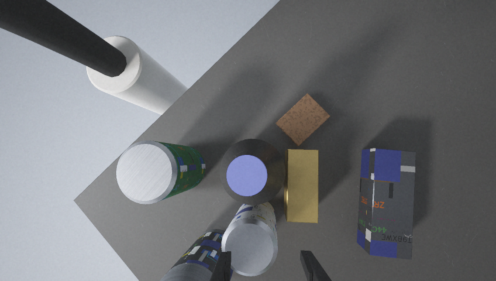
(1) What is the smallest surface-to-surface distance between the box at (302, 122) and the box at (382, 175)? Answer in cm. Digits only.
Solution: 6
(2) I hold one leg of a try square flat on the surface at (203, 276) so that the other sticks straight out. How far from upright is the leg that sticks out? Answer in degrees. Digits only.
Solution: 89
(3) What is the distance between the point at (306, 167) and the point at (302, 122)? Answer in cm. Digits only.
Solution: 8
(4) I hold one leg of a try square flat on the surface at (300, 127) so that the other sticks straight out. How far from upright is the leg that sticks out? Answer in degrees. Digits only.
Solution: 0
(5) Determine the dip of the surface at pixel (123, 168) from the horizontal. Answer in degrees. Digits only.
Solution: 0
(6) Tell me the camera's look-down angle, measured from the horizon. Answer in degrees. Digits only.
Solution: 83
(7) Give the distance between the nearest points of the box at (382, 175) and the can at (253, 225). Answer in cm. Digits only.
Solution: 11
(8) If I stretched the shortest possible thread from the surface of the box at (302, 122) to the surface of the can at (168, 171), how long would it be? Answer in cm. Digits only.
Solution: 12
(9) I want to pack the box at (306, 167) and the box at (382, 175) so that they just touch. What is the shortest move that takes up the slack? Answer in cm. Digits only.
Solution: 7
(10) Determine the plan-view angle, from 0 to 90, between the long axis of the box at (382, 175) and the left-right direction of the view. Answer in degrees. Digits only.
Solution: 85
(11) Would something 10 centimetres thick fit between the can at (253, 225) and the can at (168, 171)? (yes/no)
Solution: No.
